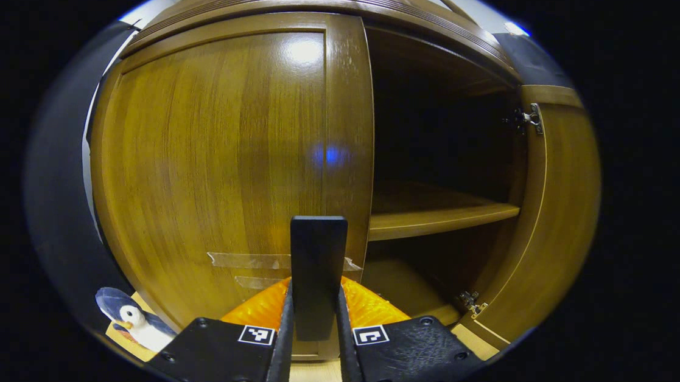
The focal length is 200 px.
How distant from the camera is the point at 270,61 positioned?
97mm

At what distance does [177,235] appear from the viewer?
109 mm

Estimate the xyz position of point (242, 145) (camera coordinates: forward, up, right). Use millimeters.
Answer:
(109, 33, -61)

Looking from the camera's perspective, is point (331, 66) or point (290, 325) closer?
point (290, 325)

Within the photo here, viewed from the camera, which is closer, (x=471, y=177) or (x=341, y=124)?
(x=341, y=124)

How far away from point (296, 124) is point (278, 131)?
0.48 inches

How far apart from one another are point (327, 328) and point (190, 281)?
13.1cm

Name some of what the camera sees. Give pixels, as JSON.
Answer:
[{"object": "penguin toy", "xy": [133, 325]}]

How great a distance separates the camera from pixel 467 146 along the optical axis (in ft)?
0.958

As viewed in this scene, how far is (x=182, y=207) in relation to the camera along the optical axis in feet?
0.349

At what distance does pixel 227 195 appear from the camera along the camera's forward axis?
4.50 inches

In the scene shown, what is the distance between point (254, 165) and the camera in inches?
4.50

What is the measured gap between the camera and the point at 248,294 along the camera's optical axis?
0.445ft

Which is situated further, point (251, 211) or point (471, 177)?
point (471, 177)

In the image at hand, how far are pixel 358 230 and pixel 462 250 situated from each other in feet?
1.021

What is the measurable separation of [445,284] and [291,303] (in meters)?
0.390

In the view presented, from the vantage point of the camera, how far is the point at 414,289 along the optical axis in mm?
370

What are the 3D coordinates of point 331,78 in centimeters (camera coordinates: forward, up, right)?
(10.9, 8.5, -0.3)
